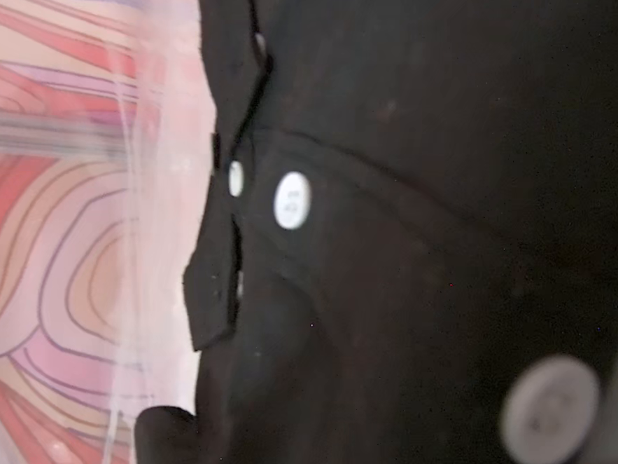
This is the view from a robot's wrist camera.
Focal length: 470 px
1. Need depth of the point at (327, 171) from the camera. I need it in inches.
3.4 in
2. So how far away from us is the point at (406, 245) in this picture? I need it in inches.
2.6 in
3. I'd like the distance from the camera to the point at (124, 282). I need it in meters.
0.647 m
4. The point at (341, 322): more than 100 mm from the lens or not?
No
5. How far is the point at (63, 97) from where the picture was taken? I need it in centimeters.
63.7 cm
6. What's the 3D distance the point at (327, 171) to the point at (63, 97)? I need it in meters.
0.643 m
